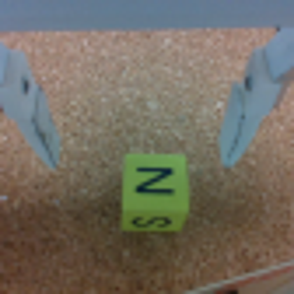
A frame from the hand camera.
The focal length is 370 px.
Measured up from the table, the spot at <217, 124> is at 0 mm.
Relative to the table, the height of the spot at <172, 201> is 34 mm.
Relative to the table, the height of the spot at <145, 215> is 27 mm.
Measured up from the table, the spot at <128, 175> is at 34 mm.
